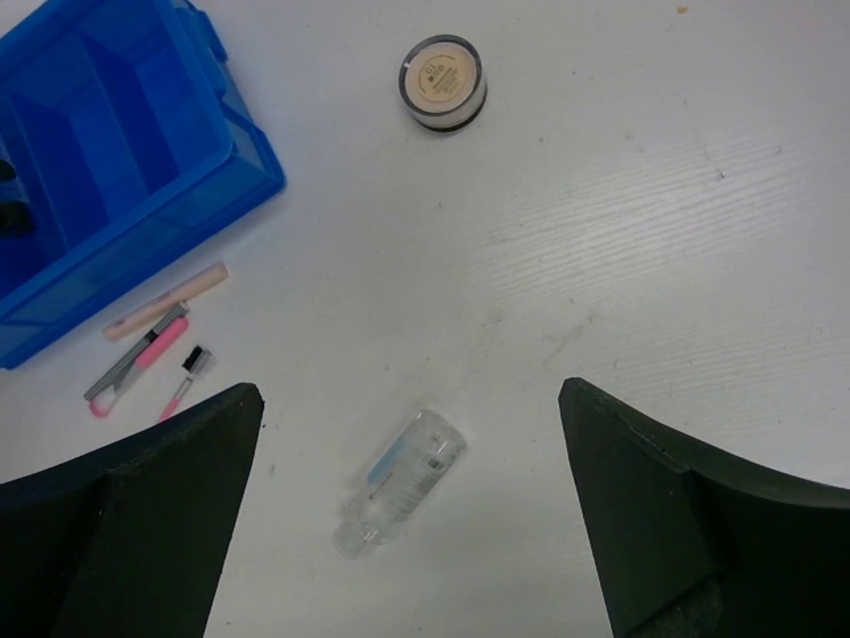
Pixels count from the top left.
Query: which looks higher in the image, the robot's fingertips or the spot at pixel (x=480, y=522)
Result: the robot's fingertips
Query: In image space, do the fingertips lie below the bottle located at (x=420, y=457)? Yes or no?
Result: no
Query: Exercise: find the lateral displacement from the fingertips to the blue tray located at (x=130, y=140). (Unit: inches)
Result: 9.2 inches to the left
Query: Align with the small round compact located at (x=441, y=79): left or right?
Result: right
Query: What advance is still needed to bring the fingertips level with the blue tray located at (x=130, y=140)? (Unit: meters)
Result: around 0.303 meters
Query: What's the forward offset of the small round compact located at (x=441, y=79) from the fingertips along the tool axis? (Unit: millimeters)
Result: around 294 millimeters
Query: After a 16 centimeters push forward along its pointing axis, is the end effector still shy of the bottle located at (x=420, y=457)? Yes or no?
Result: no
